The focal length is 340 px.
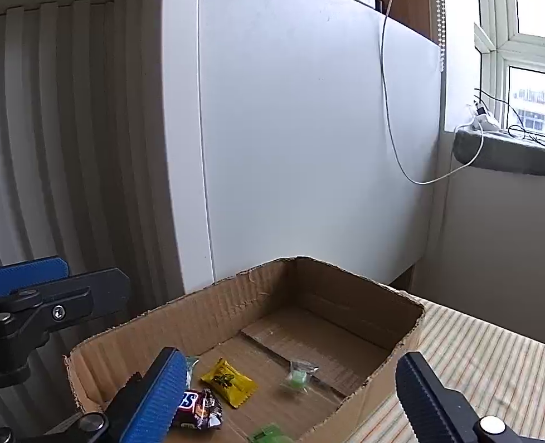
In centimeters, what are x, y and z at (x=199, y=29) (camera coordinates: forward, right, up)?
(26.0, -6.3, 16.7)

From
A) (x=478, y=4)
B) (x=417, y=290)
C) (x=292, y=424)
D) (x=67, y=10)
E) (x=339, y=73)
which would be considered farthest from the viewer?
(x=478, y=4)

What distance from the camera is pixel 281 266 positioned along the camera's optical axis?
0.358 meters

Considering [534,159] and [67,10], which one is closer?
[67,10]

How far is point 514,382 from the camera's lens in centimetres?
23.1

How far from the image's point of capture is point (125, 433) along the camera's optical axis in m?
0.066

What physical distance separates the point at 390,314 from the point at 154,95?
27.5 cm

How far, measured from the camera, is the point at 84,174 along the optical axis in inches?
13.38

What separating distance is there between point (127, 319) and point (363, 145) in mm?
408

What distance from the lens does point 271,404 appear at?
240 millimetres

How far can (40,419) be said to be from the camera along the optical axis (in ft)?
1.087

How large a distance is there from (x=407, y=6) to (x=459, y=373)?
74.2 centimetres

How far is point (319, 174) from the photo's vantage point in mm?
426

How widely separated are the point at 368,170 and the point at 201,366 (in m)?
0.373

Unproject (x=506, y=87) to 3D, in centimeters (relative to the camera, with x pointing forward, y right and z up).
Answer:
(109.9, 94.0, 58.8)

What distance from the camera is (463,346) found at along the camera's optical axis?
29.1 cm

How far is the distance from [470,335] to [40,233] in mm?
479

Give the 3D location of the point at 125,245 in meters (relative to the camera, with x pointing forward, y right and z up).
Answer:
(0.387, -0.177, -0.025)

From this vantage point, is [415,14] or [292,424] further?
[415,14]

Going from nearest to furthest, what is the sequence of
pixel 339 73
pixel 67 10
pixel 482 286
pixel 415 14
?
1. pixel 67 10
2. pixel 339 73
3. pixel 415 14
4. pixel 482 286

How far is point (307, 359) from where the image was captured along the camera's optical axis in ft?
0.945

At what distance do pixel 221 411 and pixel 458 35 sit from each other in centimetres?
92.1

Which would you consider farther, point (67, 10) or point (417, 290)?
point (417, 290)
